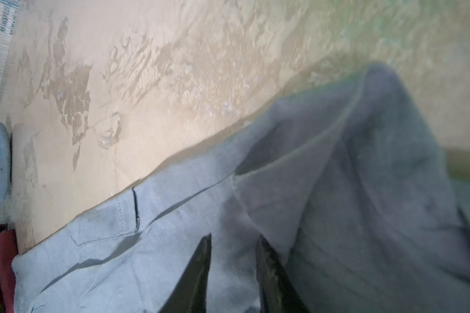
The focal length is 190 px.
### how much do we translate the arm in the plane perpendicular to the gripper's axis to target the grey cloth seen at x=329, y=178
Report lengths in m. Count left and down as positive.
[-0.041, -0.037]

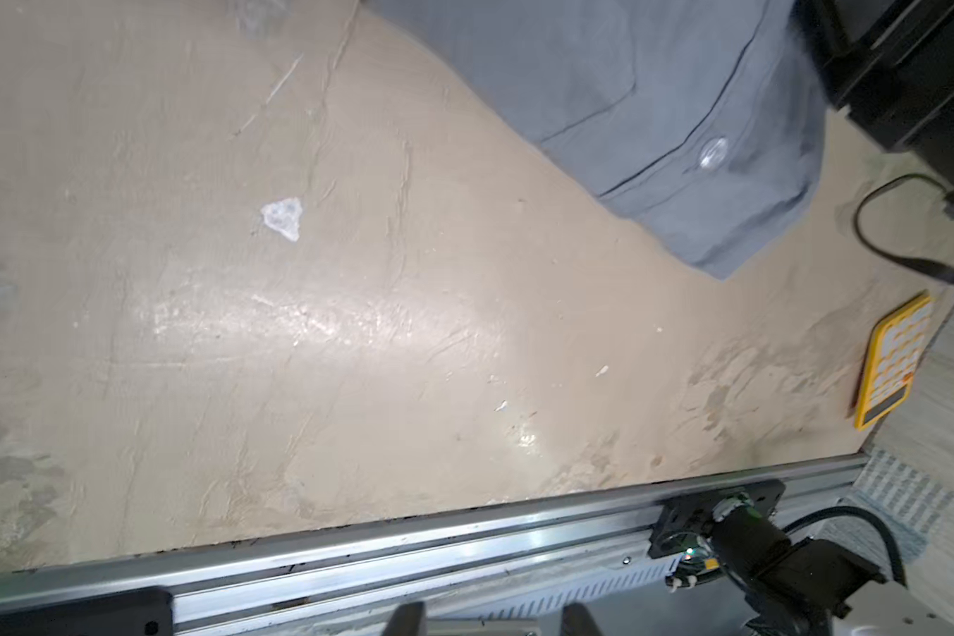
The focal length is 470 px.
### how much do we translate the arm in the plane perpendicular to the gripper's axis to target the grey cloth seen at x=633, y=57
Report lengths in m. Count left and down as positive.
[-0.057, -0.103]

